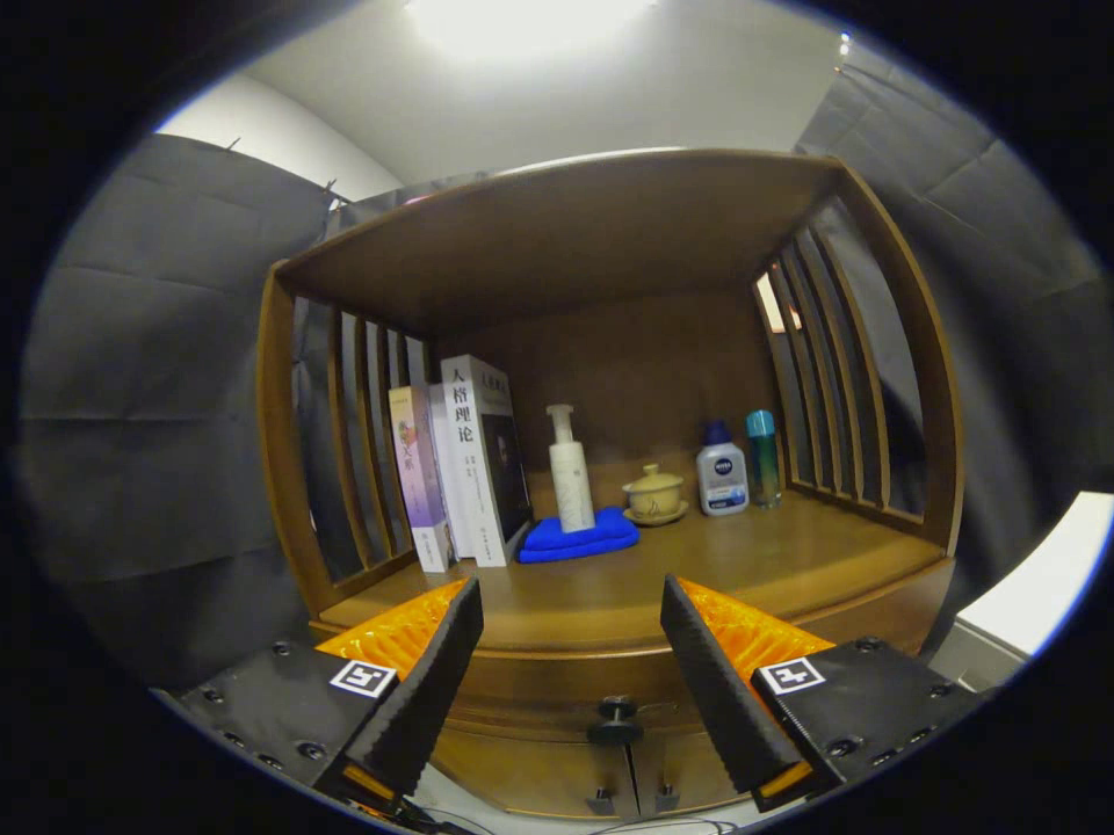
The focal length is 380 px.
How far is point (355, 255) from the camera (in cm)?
26.8
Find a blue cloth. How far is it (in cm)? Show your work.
Position in the image: (550, 546)
Edges: (522, 545), (634, 525)
Apparent span = sqrt((634 - 522)**2 + (545 - 525)**2) = 114 px
True span ~ 12.8 cm
Distance from the camera = focal length * true span / apparent span = 380 * 12.8 / 114 = 42.7 cm
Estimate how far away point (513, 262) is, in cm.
36.6
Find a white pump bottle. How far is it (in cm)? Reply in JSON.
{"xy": [565, 454], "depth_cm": 46.6}
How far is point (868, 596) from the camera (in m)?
0.18
